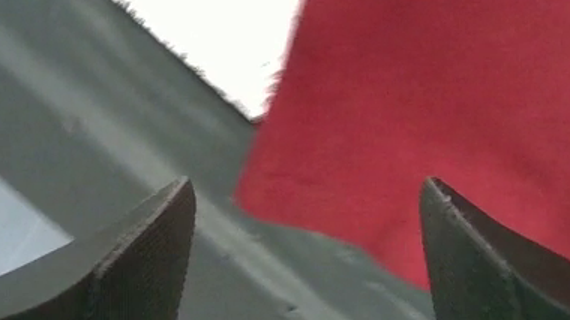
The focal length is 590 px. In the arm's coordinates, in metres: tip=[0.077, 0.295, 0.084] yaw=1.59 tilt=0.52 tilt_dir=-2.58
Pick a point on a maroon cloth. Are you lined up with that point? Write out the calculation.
Maroon cloth: pixel (545, 26)
Spot straight below the gripper: (364, 88)
Offset right in the image ≈ 0.058 m
Offset up in the image ≈ 0.027 m
Image right, in the arm's axes = (cos(yaw), sin(yaw)) = (cos(1.59), sin(1.59)) = (-0.019, 1.000)
Image up, in the arm's axes = (-sin(yaw), cos(yaw)) = (-1.000, -0.019)
Move = offset right × image right + offset up × image up = 0.058 × (-0.019, 1.000) + 0.027 × (-1.000, -0.019) = (-0.028, 0.057) m
New position = tip + move = (0.077, 0.295) + (-0.028, 0.057) = (0.049, 0.352) m
Length of the move = √((-0.028)² + 0.057²) = 0.064 m
Lined up (within 0.02 m)? 0.064 ≥ 0.02, so no
